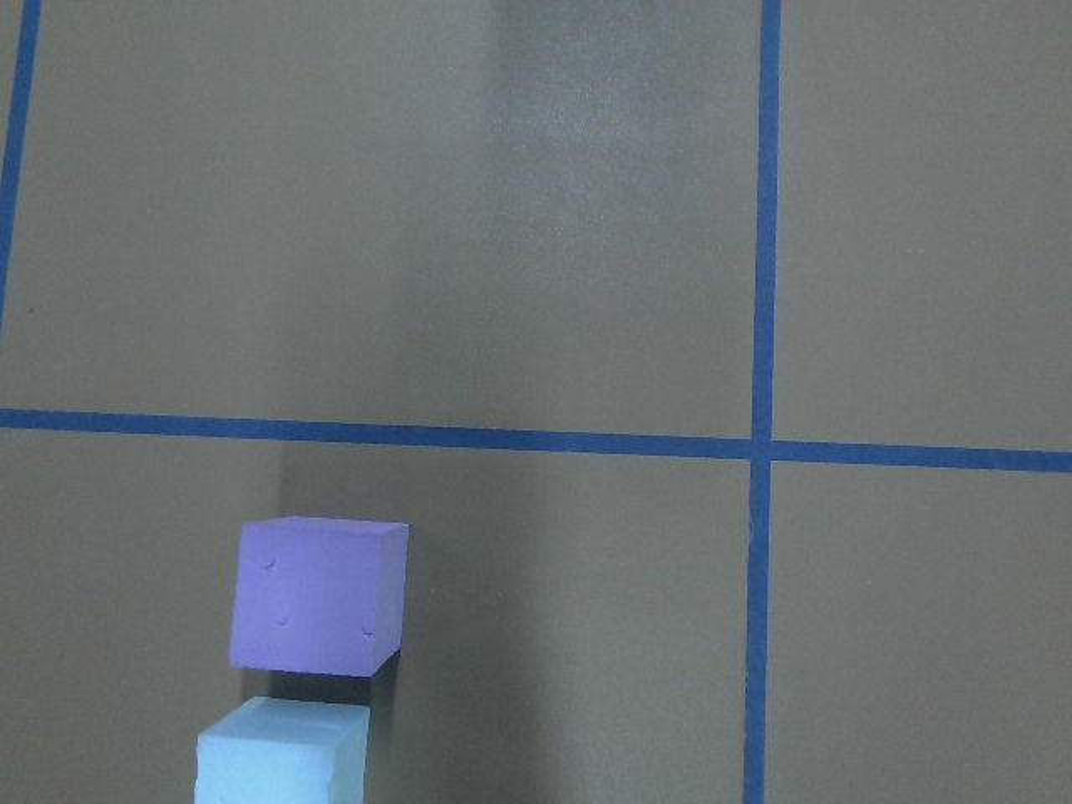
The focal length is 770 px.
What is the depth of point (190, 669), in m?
0.39
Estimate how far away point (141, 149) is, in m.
0.41
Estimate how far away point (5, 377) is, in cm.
40.4
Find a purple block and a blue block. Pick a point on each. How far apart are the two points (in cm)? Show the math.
Purple block: pixel (322, 582), depth ≈ 32.8 cm
Blue block: pixel (277, 752), depth ≈ 32.3 cm
Difference in the image plane ≈ 7.2 cm
Depth difference = 32.8 - 32.3 = 0.5 cm
Distance = √(difference in the image plane² + depth difference²) = √(7.2² + 0.5²) = 7.2 cm
